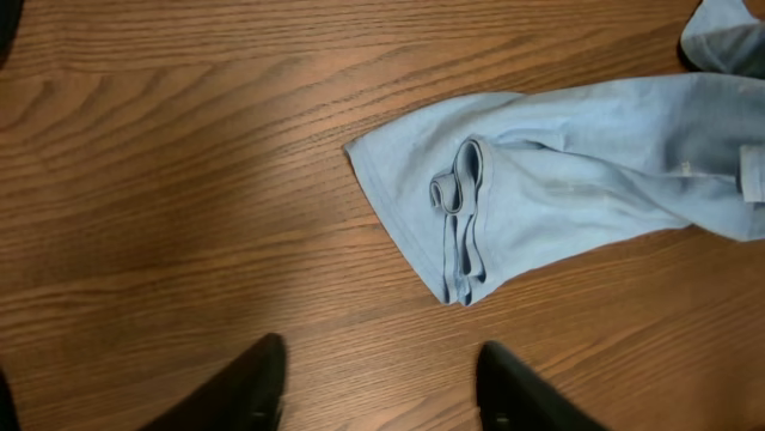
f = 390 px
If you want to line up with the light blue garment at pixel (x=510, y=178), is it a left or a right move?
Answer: Right
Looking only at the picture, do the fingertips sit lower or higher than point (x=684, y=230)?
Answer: Lower
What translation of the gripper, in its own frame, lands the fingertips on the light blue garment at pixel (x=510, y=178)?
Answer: Right 0.104m / down 0.040m / forward 0.229m
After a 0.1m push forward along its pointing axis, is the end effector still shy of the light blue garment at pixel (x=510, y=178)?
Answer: Yep
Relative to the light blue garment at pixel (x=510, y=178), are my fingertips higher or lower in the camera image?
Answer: Lower
